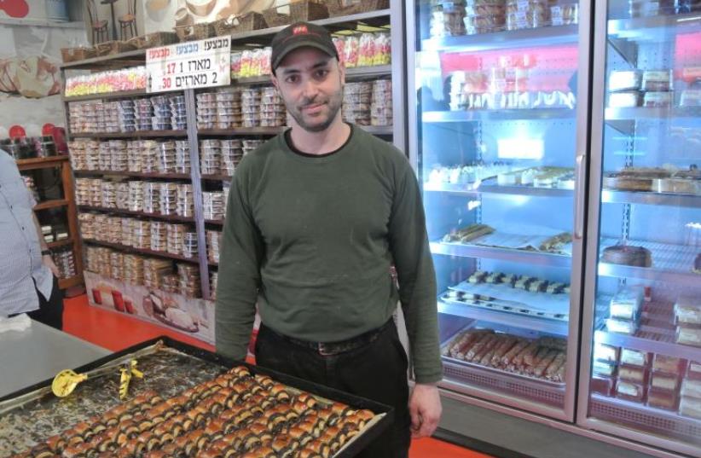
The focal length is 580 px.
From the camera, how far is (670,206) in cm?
298

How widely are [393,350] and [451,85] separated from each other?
1.87 metres

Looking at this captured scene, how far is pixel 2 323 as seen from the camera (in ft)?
7.78

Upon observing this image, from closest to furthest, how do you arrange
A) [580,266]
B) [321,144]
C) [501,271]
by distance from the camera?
[321,144], [580,266], [501,271]

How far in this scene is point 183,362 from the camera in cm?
169

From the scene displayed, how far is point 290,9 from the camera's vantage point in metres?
3.60

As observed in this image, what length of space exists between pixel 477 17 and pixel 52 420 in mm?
2538

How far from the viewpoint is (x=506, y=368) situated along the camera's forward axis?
3.23 meters

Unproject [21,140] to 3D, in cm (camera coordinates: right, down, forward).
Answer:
(-323, -87, 573)

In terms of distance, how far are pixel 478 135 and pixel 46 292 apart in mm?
2596

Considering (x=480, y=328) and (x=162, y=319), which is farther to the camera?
(x=162, y=319)

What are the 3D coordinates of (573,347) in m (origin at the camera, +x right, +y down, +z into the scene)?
(1.09, 0.58, 2.84)

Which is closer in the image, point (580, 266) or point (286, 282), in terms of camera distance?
point (286, 282)

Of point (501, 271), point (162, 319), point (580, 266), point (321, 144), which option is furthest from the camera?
point (162, 319)

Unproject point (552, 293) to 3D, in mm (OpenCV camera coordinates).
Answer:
(1136, 365, 3283)

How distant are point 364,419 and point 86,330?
4524mm

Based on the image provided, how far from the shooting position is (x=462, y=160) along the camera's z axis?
3584 millimetres

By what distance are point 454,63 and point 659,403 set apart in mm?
2110

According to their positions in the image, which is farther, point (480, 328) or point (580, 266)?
point (480, 328)

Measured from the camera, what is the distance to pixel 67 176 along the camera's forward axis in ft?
19.8

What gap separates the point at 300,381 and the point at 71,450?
0.53 m

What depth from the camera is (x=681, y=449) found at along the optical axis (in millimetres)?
2633

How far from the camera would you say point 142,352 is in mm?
1737
